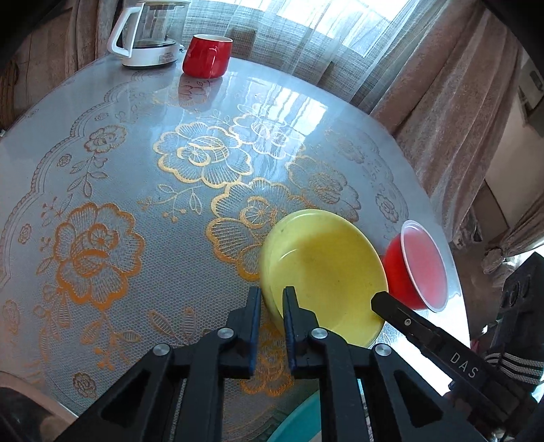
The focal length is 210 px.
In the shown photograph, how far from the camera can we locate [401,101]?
1.920 ft

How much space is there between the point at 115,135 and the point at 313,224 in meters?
0.241

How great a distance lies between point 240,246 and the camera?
0.171 meters

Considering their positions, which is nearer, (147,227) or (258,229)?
(147,227)

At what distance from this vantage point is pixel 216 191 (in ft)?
0.618

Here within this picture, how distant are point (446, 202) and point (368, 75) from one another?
803 millimetres

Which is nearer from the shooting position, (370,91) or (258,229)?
(258,229)

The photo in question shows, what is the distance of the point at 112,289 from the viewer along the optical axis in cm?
11.4

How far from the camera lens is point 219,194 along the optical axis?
0.615 ft

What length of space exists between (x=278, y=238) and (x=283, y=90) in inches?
16.17

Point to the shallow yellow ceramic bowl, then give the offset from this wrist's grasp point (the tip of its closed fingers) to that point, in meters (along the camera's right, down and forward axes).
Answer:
[323, 272], offset (0.049, -0.003, 0.053)

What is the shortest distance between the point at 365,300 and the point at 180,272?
15.3cm

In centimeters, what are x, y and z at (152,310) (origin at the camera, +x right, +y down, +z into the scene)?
(-8.1, 5.0, 12.1)

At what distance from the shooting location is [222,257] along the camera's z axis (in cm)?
16.0

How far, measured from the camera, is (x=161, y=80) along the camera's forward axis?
254 mm

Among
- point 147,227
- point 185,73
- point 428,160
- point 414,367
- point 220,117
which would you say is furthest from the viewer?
point 428,160

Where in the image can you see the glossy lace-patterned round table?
(136, 170)

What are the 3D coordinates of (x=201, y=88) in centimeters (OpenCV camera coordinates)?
(-11.8, -25.5, 27.6)

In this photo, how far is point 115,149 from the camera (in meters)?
0.163
